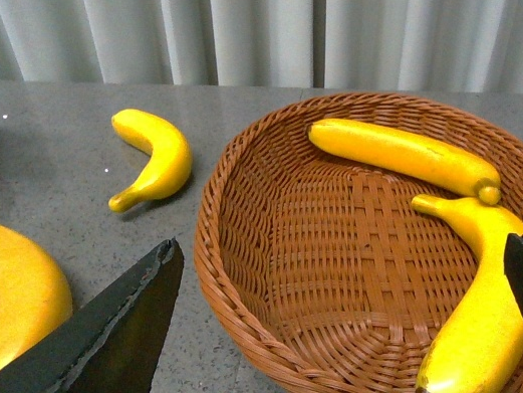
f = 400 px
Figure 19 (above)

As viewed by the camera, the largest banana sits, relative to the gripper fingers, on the right.
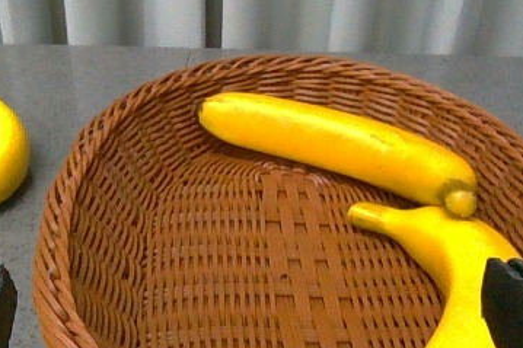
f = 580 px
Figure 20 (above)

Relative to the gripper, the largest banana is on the right.
